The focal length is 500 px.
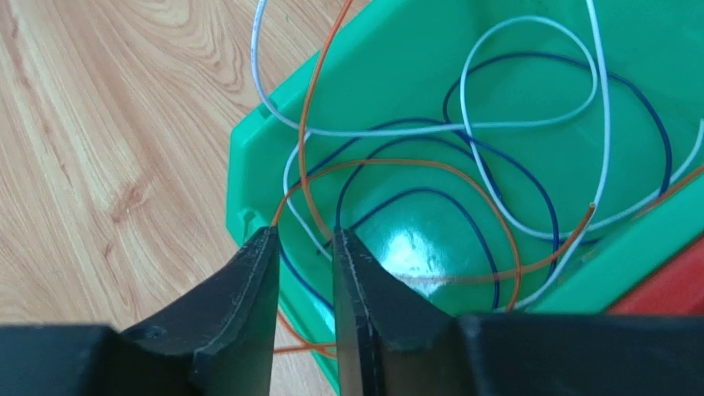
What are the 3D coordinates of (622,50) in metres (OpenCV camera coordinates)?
(0.102, -0.056, 0.194)

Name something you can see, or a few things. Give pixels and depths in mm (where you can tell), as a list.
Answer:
- green bin (361,37): 172 mm
- orange cable (303,175)
- cables (460,129)

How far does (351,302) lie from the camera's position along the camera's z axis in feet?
0.301

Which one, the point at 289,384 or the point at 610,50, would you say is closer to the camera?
the point at 610,50

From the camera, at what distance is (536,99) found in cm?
22.5

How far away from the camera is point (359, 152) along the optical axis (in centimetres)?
23.2

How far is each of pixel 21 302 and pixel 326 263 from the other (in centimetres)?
21.3

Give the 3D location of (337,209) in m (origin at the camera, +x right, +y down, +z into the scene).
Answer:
(-0.007, 0.005, 0.232)

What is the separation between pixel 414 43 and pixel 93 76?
24.5 centimetres

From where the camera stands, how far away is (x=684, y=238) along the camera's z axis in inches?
5.06

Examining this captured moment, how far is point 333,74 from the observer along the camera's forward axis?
6.94 inches

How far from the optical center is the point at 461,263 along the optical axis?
0.716 ft

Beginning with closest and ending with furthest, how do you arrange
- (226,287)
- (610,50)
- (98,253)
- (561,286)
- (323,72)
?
(226,287), (561,286), (323,72), (610,50), (98,253)

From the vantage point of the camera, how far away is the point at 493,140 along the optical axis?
0.227m

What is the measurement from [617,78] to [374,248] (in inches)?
4.91

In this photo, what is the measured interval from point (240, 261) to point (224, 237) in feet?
0.514

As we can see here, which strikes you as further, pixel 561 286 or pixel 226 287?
pixel 561 286

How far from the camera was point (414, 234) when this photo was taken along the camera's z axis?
0.227 m
